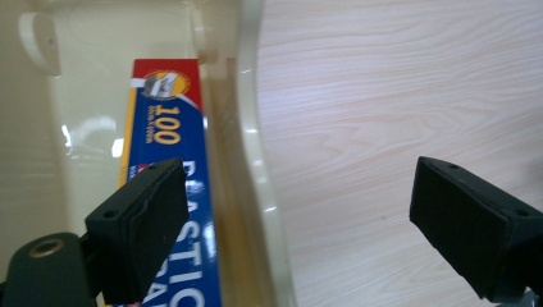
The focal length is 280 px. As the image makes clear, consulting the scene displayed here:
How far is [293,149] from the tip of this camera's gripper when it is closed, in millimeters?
189

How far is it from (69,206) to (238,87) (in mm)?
203

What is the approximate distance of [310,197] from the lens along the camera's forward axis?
303mm

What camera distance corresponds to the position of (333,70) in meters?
0.319

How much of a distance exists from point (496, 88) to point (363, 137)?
0.220m

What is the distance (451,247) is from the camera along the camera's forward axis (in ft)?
0.262

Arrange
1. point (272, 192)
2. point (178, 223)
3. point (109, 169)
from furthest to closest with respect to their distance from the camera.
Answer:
point (109, 169)
point (272, 192)
point (178, 223)

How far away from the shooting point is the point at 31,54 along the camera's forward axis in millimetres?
228

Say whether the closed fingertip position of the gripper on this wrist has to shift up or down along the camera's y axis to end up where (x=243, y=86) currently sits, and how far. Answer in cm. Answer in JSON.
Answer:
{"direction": "up", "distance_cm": 4.3}

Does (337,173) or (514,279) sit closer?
(514,279)

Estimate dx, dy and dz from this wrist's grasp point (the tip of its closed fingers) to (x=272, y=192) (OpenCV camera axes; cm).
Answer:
(-0.9, 1.2, 2.5)

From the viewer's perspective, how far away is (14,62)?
0.210m

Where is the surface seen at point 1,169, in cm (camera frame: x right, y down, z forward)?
(-17.4, 1.0, 17.9)

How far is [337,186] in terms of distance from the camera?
31.1cm

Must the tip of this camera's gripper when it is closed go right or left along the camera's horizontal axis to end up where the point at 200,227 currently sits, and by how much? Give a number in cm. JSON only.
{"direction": "left", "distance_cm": 4.9}

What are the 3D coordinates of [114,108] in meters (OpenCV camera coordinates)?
(-0.149, -0.043, 0.262)

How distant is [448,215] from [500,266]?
0.69 inches

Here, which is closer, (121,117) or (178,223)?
(178,223)

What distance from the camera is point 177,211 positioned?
0.091 meters

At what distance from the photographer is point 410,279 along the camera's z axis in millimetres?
326

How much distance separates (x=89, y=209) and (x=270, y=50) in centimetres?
23.6

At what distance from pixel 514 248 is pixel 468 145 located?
360mm

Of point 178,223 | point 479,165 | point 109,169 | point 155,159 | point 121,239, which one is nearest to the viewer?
point 121,239

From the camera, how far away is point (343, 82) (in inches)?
12.64

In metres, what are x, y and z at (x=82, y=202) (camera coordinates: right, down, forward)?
(-0.170, 0.044, 0.248)

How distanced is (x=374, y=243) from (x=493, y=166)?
20.4 centimetres

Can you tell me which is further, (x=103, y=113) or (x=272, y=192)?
(x=103, y=113)
